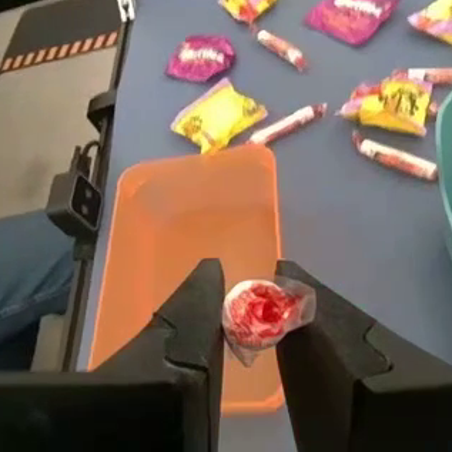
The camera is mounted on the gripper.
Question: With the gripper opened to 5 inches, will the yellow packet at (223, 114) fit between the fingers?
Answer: yes

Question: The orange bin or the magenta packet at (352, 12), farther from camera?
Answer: the magenta packet

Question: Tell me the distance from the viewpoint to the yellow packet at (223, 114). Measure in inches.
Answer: about 17.4 inches

